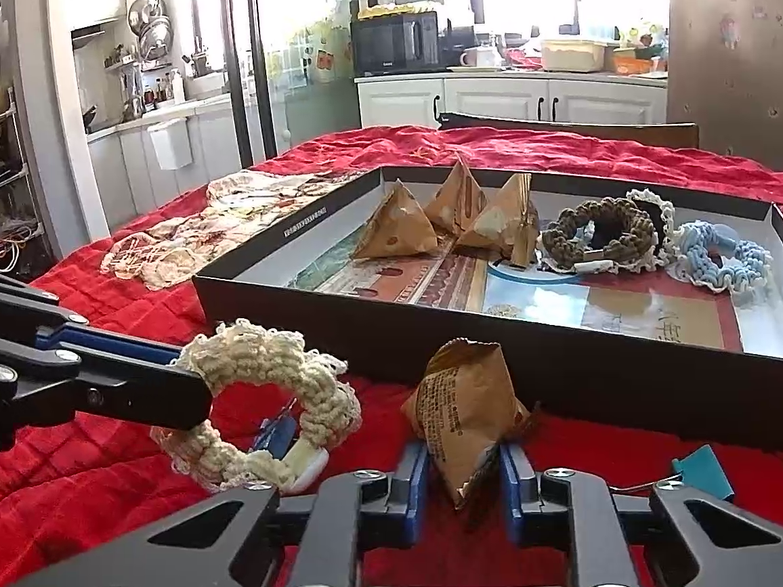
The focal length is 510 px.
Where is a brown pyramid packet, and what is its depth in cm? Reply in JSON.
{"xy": [398, 231], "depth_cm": 31.3}
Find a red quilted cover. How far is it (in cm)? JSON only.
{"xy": [93, 472], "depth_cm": 17.3}
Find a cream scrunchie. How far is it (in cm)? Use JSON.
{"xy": [244, 353], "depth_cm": 15.2}
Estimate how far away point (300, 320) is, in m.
0.226
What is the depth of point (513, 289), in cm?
28.3
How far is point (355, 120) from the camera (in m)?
2.217
